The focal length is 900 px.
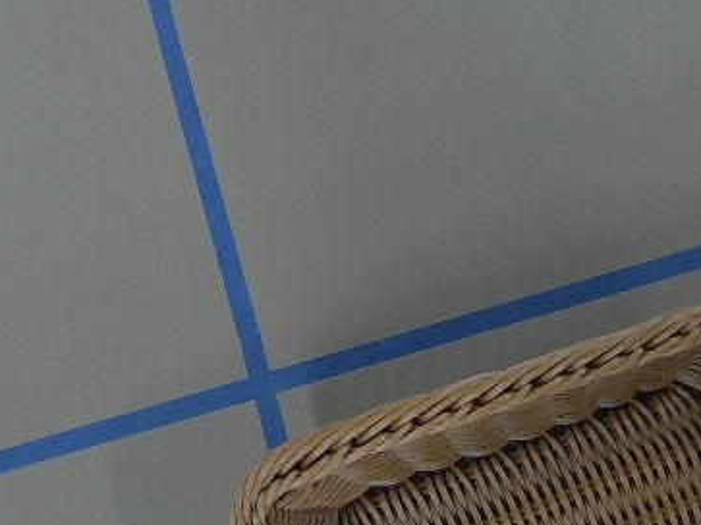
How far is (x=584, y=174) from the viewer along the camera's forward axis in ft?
1.387

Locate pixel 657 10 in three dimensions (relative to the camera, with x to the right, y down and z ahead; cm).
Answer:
(14.9, -12.2, 43.0)

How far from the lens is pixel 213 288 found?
16.46 inches

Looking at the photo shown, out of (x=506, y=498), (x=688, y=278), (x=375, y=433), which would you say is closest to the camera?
(x=375, y=433)

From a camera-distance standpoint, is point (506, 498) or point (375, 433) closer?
point (375, 433)

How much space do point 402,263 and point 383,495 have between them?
102 millimetres

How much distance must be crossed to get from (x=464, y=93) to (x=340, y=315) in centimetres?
12.1

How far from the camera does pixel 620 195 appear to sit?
1.384 ft

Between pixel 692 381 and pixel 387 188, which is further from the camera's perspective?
pixel 387 188

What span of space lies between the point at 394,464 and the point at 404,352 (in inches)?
2.38

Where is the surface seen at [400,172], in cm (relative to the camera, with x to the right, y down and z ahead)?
(2.4, -4.3, 42.3)

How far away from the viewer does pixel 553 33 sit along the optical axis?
0.429 meters

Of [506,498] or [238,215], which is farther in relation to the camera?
[238,215]

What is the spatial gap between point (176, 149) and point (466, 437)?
188mm

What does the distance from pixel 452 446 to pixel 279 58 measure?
19.7cm

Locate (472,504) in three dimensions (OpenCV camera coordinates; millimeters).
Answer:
(51, 102, 391)

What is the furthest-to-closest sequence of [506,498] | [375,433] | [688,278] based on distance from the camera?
1. [688,278]
2. [506,498]
3. [375,433]

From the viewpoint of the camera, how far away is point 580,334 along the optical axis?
16.35 inches

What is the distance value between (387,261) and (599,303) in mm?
99

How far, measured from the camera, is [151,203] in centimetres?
42.2

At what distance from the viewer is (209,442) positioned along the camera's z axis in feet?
1.349

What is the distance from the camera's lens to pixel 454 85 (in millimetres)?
427

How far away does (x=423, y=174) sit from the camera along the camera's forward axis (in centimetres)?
42.3
